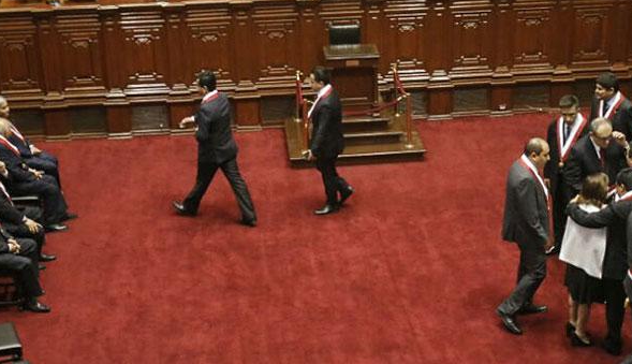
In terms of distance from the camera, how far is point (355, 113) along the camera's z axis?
1105 centimetres

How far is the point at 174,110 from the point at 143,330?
12.7 feet

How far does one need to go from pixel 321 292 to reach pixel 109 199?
269 centimetres

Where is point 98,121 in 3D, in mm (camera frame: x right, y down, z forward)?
(-2316, -642, 11455)

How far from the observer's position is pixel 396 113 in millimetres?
11038

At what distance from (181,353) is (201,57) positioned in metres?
4.43

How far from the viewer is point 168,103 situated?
1136 centimetres

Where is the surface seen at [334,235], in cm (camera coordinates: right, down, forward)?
(16, 47, 928)

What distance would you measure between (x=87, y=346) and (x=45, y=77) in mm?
4254

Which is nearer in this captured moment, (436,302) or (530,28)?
(436,302)

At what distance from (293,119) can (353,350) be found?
418cm

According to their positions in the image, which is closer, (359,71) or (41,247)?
(41,247)

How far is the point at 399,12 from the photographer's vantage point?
1129cm

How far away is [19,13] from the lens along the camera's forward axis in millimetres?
10940

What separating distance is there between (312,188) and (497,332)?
2.92 m

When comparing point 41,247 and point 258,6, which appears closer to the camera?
point 41,247

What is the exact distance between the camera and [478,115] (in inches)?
459

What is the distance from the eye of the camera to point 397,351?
25.0 ft

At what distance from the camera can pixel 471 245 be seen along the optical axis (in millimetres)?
9009

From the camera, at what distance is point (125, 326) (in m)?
8.05

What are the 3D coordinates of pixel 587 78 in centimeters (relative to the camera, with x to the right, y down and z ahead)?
(300, -114, 1160)
